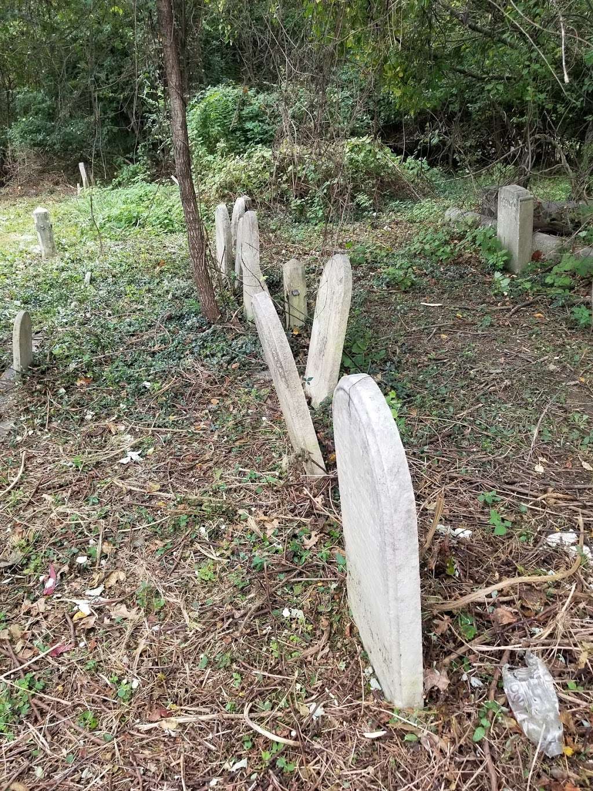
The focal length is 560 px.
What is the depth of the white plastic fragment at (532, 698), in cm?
196.4
